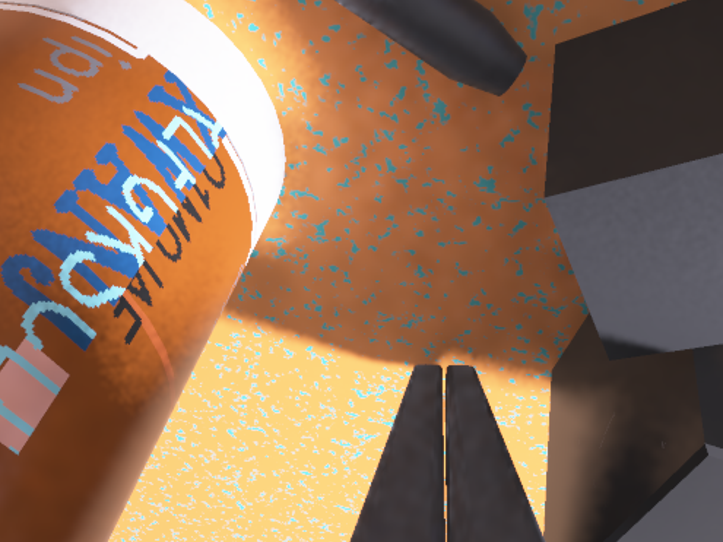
**Question:** How much distance separates the camera from pixel 222,322 in cm? Format: JSON
**Answer:** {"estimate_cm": 15.8}

**Question:** How much distance separates the camera from pixel 663,5 in cm? Format: JSON
**Answer:** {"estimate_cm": 9.3}

**Question:** How much distance separates the camera from pixel 558,491 in cm? Format: JSON
**Answer:** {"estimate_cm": 11.8}

**Question:** How much distance separates the camera from pixel 257,323 in cm? Format: JSON
**Answer:** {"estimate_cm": 15.6}

**Question:** How much distance separates the camera from pixel 538,414 in cm? Format: JSON
**Answer:** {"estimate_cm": 15.6}

**Question:** How much distance separates the camera from pixel 138,500 in cm? Format: JSON
**Answer:** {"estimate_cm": 22.6}

